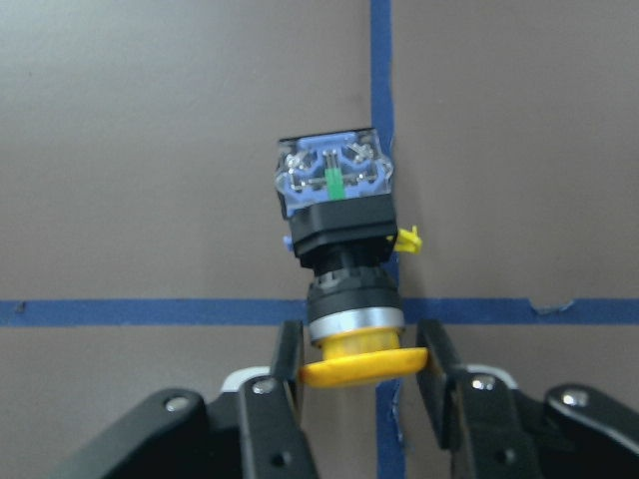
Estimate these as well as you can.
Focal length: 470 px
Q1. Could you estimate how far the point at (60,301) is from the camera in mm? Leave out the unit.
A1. 167

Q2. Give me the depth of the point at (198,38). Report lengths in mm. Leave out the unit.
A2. 201

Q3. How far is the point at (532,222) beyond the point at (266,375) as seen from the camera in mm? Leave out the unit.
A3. 56

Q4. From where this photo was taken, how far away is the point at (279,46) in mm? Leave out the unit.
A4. 199

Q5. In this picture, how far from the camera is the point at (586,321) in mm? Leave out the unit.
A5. 164

